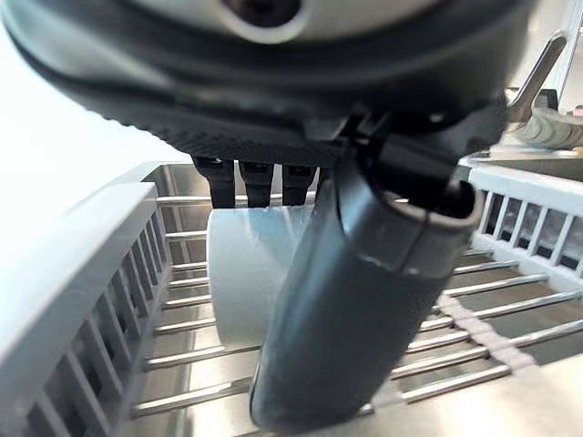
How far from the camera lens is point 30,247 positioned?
0.127 m

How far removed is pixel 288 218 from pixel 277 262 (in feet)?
0.073

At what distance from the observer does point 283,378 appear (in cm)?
8.8

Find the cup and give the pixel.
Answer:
(239,284)

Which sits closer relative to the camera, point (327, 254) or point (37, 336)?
point (327, 254)

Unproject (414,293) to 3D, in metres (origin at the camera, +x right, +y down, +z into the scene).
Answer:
(0.026, 0.015, 0.064)

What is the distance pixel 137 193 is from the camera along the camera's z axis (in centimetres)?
19.2

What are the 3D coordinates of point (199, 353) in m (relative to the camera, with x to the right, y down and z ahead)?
(-0.060, 0.071, 0.159)

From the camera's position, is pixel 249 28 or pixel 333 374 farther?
pixel 333 374

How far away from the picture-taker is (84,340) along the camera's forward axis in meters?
0.116

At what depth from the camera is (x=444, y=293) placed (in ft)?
0.728

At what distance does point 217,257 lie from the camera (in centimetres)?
10.9

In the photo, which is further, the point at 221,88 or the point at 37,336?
the point at 37,336

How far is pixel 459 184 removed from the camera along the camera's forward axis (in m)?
0.066

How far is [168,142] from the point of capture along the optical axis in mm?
74

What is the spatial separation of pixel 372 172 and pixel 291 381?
0.069m

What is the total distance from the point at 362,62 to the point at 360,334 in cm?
6.1
